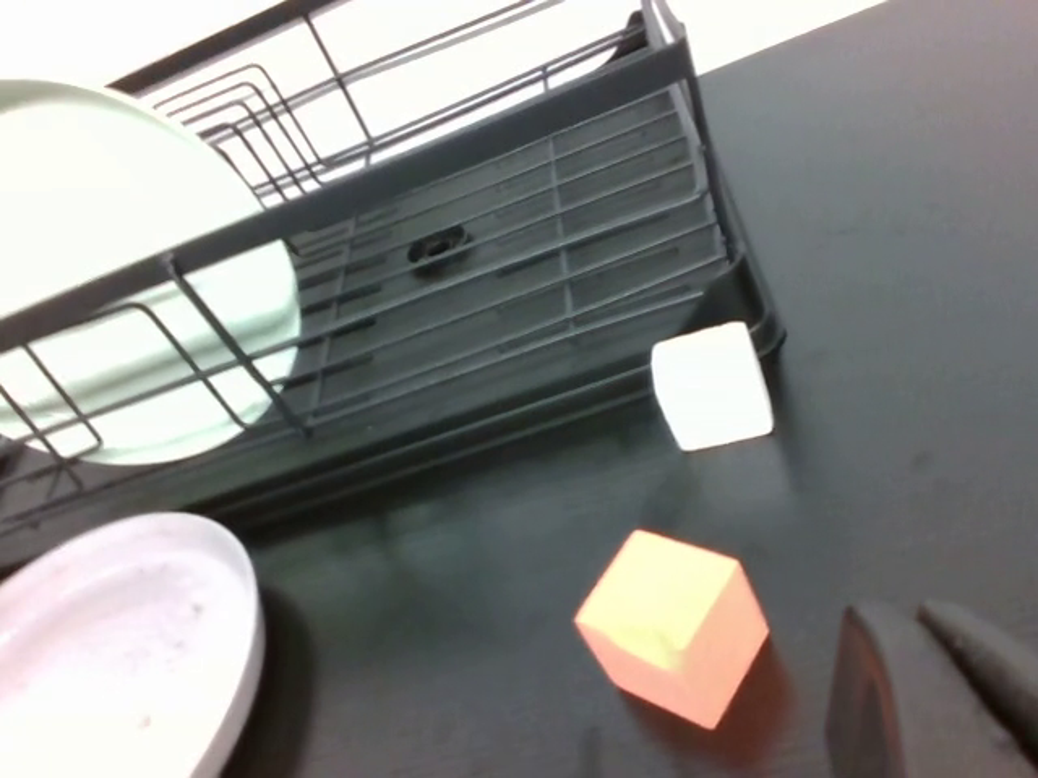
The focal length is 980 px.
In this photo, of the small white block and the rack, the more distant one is the rack.
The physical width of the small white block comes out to 3.9 cm.
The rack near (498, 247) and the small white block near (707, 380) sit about 20.7 cm from each other.
